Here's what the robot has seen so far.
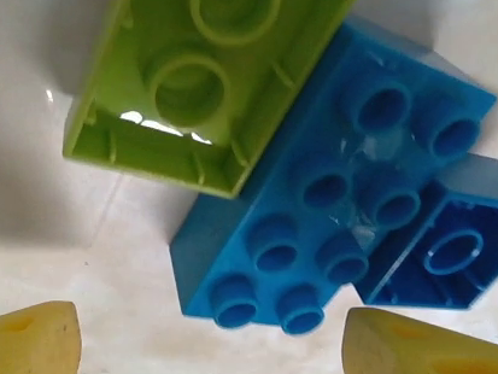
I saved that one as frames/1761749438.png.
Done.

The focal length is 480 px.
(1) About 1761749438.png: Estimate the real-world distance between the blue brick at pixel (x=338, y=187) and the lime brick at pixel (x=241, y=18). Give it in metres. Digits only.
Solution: 0.033
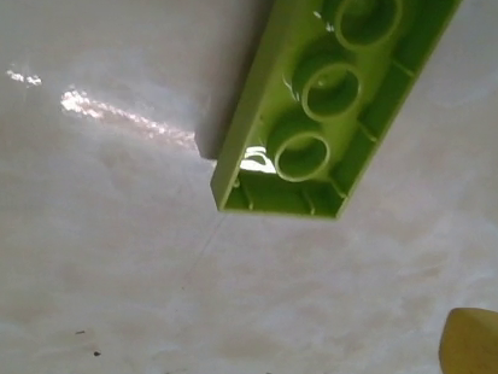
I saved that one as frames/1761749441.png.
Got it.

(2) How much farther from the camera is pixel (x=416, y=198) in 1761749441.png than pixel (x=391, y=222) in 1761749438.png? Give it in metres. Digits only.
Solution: 0.055
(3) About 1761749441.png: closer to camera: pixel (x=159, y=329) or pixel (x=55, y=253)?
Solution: pixel (x=55, y=253)
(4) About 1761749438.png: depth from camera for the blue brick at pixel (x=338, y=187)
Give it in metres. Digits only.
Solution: 0.083
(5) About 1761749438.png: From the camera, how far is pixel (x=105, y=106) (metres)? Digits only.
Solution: 0.074
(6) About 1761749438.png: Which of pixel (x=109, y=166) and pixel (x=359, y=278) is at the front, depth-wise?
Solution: pixel (x=109, y=166)
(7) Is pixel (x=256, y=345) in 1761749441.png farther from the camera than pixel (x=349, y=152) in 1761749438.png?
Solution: Yep
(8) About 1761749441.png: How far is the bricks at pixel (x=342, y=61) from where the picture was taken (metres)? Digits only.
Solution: 0.092
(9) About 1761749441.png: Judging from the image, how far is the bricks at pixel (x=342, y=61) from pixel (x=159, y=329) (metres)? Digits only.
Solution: 0.103
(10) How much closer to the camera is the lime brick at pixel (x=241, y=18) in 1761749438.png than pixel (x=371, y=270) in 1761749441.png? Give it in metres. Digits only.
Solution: 0.093
